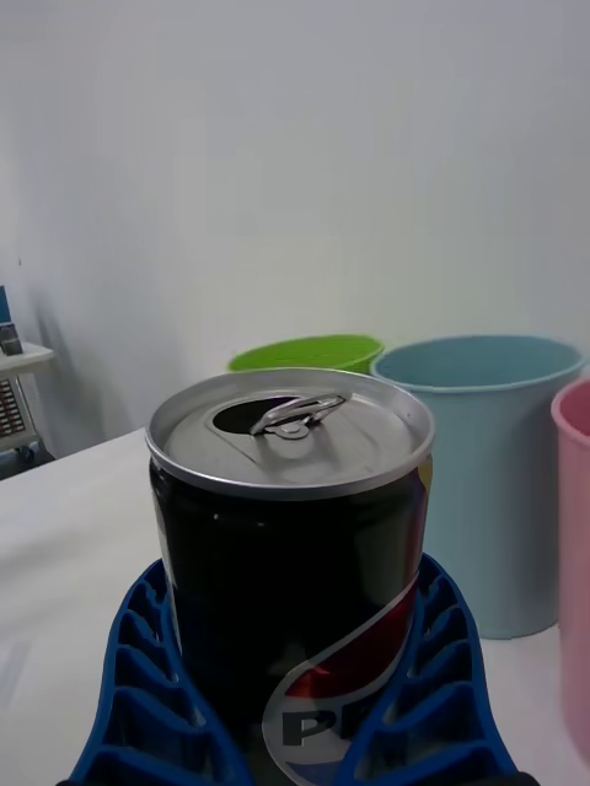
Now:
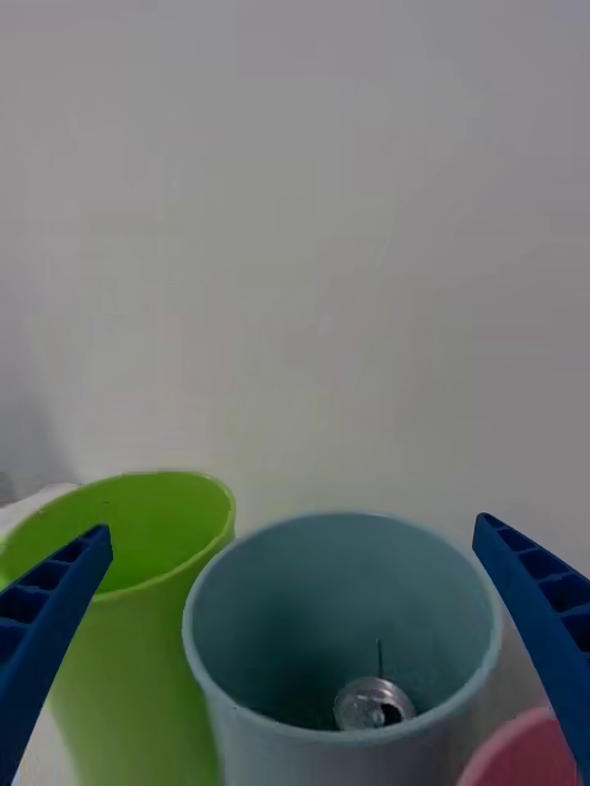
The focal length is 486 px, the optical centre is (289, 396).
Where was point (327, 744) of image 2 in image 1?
[481, 393]
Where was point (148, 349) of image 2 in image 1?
[285, 267]
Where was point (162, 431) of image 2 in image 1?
[294, 337]
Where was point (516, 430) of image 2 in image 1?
out of view
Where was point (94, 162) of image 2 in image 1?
[245, 121]
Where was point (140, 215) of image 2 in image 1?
[285, 156]
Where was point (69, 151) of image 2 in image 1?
[222, 116]
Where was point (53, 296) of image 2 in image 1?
[196, 242]
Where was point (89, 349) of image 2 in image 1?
[228, 280]
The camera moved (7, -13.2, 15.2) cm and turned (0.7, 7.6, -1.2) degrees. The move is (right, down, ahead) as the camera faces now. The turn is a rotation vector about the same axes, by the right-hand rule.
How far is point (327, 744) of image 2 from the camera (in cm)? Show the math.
Match in image 1: (481, 393)
Lens distortion: too large to triangulate
Depth by eye ≈ 18.7 cm
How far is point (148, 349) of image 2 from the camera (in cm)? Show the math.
Match in image 1: (285, 267)
Lens distortion: small
Without the rotation = (285, 267) rotated by (-0.7, -7.6, 1.2) degrees = (223, 271)
Disparity in y = 271 − 349 = -78 px
Pixels from centre = 271 − 396 = -125 px
Depth = (focal length × move down − pixels from centre × move ahead) / disparity = (486 × (-13.2) − (-125) × 15.2) / (-78) = (-6415.2 − (-1900)) / (-78) = -4515.2 / (-78) = 57.9 cm
